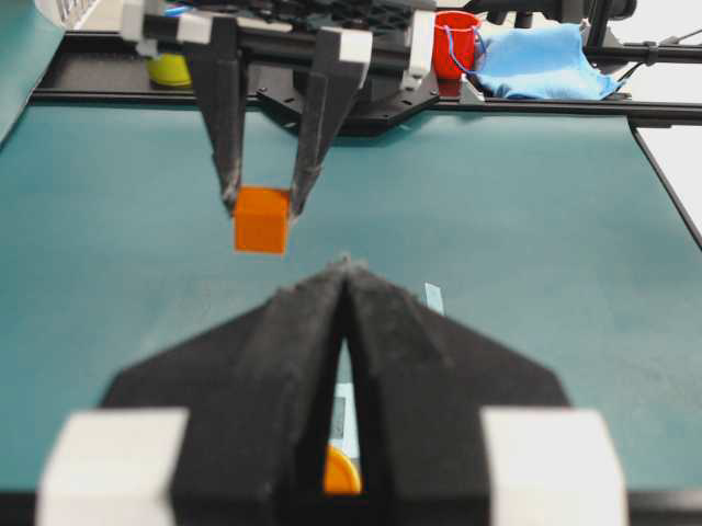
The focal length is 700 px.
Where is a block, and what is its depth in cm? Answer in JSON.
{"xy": [261, 219], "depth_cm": 27.7}
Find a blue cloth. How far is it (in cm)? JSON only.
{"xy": [538, 60], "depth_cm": 87.7}
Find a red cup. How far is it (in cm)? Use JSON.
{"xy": [455, 42], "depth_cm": 89.3}
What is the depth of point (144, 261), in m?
0.58
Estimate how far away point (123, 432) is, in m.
0.06
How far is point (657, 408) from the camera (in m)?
0.47
